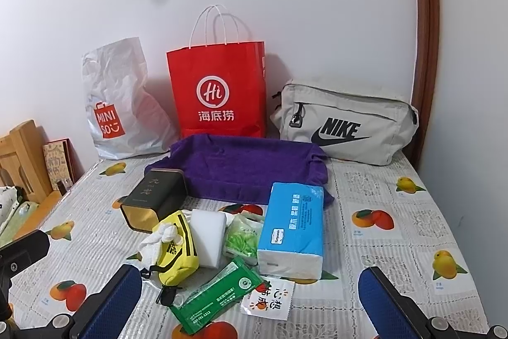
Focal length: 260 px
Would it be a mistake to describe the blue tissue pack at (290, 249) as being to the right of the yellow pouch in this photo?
No
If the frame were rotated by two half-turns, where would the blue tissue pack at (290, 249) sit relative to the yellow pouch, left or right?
Right
